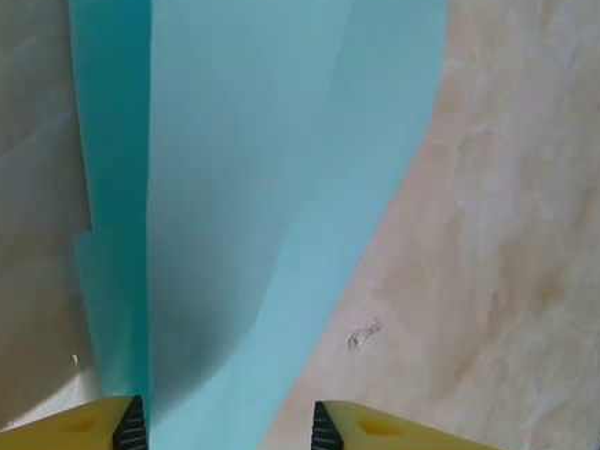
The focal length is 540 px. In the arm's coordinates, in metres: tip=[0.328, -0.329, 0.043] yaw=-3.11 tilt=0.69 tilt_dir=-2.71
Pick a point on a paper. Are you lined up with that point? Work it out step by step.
Paper: pixel (286, 10)
Where the gripper would land if lowered vertically: (163, 376)
Gap right in the image ≈ 0.030 m
Gap up in the image ≈ 0.074 m
Image right, in the arm's axes = (cos(yaw), sin(yaw)) = (cos(-3.11), sin(-3.11)) = (-1.000, -0.032)
Image up, in the arm's axes = (-sin(yaw), cos(yaw)) = (0.032, -1.000)
Move = gap right × image right + gap up × image up = 0.030 × (-1.000, -0.032) + 0.074 × (0.032, -1.000) = (-0.028, -0.075) m
Goal = tip + move = (0.328, -0.329) + (-0.028, -0.075) = (0.300, -0.404) m
Distance to move = √((-0.028)² + (-0.075)²) = 0.080 m
Lined up (within 0.02 m)? 0.080 ≥ 0.02, so no
